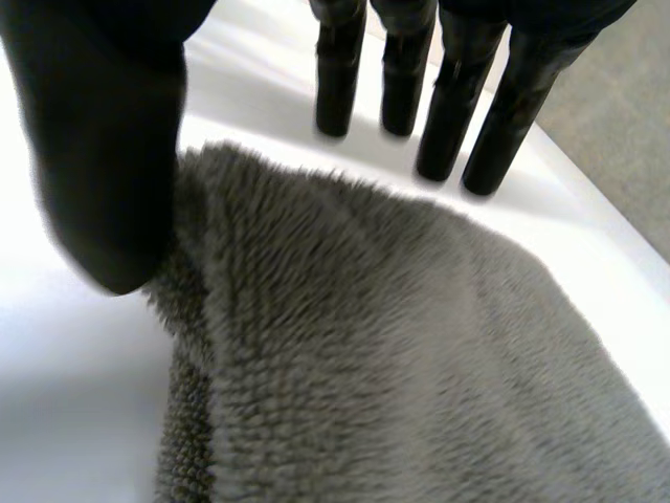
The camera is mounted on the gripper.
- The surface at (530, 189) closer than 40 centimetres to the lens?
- No
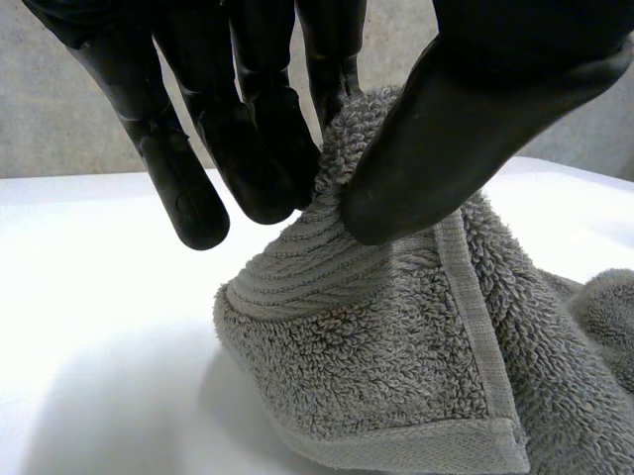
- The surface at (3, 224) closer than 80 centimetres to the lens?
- Yes
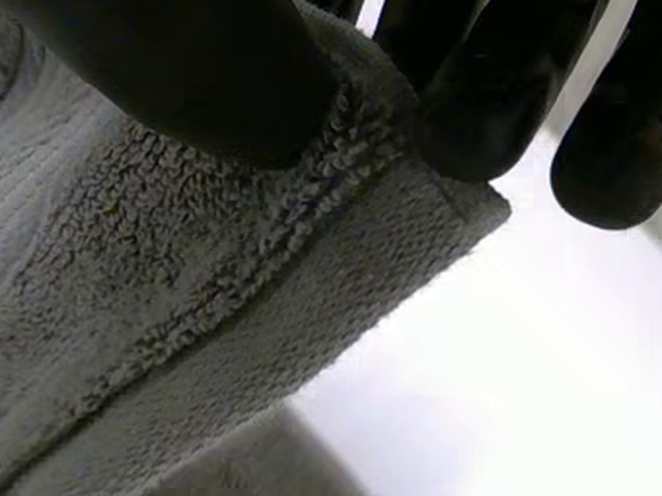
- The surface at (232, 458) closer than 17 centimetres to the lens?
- No
